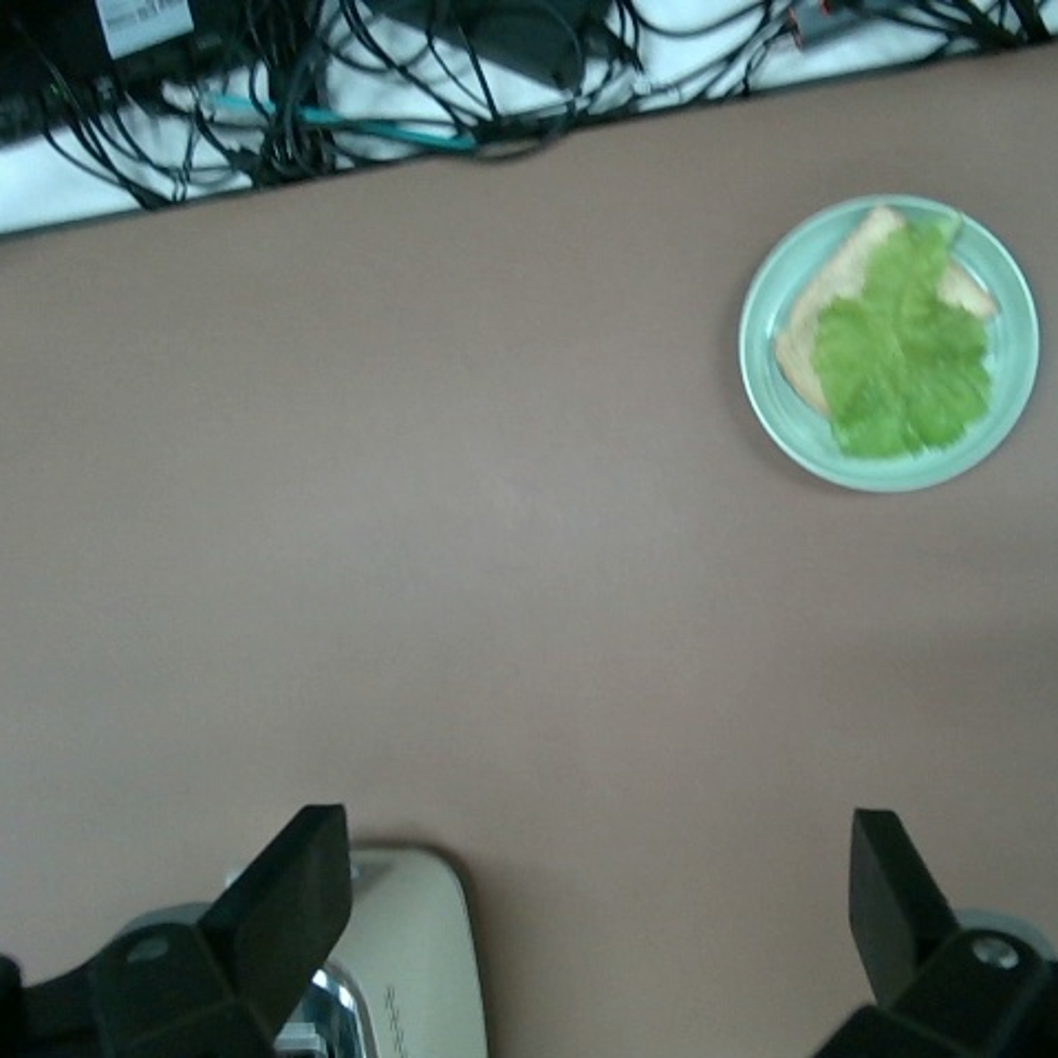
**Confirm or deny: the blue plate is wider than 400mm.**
no

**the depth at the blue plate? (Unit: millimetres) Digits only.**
601

